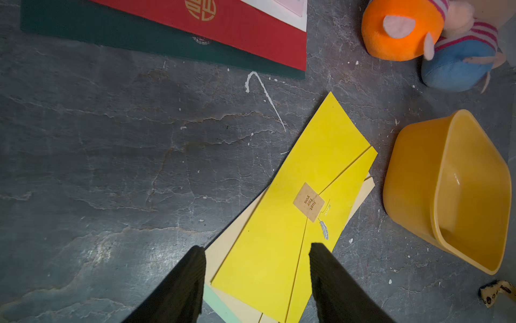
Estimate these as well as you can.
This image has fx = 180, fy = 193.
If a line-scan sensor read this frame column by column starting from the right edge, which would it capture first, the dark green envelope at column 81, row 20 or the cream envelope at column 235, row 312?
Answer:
the cream envelope
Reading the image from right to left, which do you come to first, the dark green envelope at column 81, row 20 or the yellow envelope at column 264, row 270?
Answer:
the yellow envelope
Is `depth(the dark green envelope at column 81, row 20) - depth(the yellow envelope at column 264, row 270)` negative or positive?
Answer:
negative
